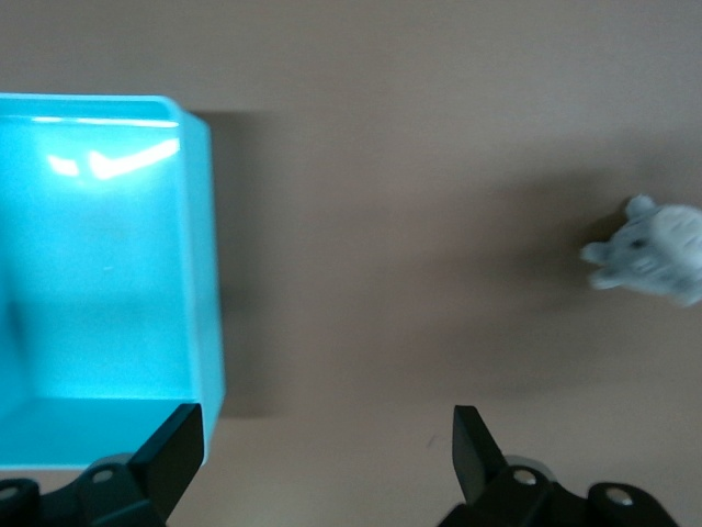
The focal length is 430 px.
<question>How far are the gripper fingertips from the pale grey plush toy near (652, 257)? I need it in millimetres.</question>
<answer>Around 356 mm</answer>
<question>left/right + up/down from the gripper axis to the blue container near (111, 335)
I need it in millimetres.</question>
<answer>254 mm to the left, then 37 mm down</answer>
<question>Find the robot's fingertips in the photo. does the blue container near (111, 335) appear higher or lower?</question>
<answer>Higher</answer>
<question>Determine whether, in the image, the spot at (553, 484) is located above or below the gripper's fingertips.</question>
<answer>Below</answer>
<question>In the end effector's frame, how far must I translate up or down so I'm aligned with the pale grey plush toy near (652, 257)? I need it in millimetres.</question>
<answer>53 mm up</answer>
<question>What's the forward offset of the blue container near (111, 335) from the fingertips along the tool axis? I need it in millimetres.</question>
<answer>Around 292 mm</answer>
